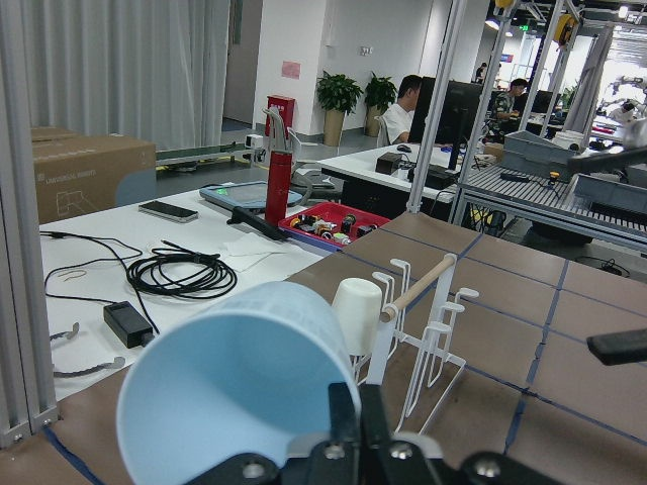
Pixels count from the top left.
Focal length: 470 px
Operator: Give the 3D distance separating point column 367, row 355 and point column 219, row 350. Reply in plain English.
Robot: About 43.8 cm, straight-line.
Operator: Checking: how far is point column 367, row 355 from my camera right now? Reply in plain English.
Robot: About 62.0 cm from the camera.
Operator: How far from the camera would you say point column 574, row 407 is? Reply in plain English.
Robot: 70.4 cm, roughly.
